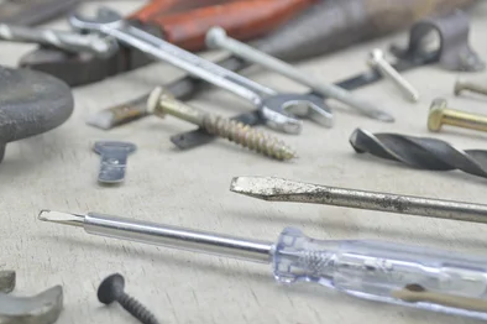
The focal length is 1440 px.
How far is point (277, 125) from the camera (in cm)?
46.1
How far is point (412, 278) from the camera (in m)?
0.345
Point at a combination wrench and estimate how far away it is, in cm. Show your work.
Location: (213, 74)
Endpoints: (72, 15), (329, 126)
Span in pixels = √((329 − 72)² + (126 − 15)²) = 280 px
Real span ≈ 9.5 cm
Depth = focal length × real span ÷ span in pixels = 1440 × 9.5 ÷ 280 = 48.9 cm
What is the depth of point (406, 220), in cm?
39.6
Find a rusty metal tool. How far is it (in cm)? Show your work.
Location: (412, 59)
Endpoints: (177, 146), (469, 32)
Span in pixels = √((469 − 177)² + (146 − 32)²) = 313 px
Real span ≈ 11.3 cm
Depth = focal length × real span ÷ span in pixels = 1440 × 11.3 ÷ 313 = 52.0 cm
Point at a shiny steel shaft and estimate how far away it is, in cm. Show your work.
Location: (166, 235)
Endpoints: (40, 213), (270, 252)
Span in pixels = √((270 − 40)² + (252 − 213)²) = 233 px
Real span ≈ 6.0 cm
Depth = focal length × real span ÷ span in pixels = 1440 × 6.0 ÷ 233 = 37.1 cm
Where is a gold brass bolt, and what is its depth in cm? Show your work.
Location: (220, 126)
Endpoints: (148, 98), (296, 156)
Span in pixels = √((296 − 148)² + (156 − 98)²) = 159 px
Real span ≈ 4.9 cm
Depth = focal length × real span ÷ span in pixels = 1440 × 4.9 ÷ 159 = 44.4 cm
